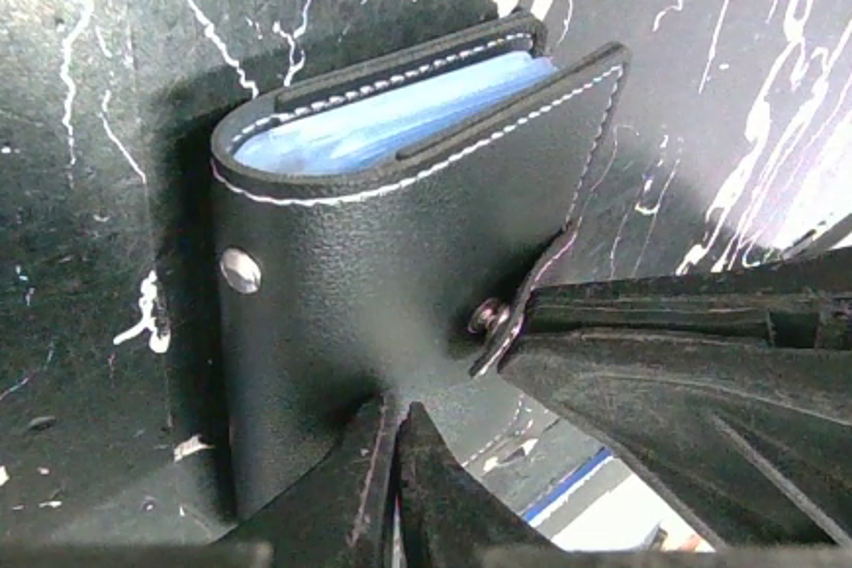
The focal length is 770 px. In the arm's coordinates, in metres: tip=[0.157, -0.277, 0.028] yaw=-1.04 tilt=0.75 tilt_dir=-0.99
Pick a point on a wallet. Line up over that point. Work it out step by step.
Wallet: pixel (392, 190)
Where the gripper would land: (339, 360)
Error right in the picture ≈ -0.004 m
Error up in the picture ≈ 0.060 m
Picture right, in the arm's axes = (cos(yaw), sin(yaw)) = (cos(-1.04), sin(-1.04)) = (0.506, -0.862)
Picture up, in the arm's axes = (-sin(yaw), cos(yaw)) = (0.862, 0.506)
Move = error right × picture right + error up × picture up = -0.004 × (0.506, -0.862) + 0.060 × (0.862, 0.506) = (0.050, 0.034) m
New position = tip + move = (0.157, -0.277) + (0.050, 0.034) = (0.207, -0.243) m
Distance to move = √(0.050² + 0.034²) = 0.060 m
Already lined up (within 0.02 m)? 0.060 ≥ 0.02, so no
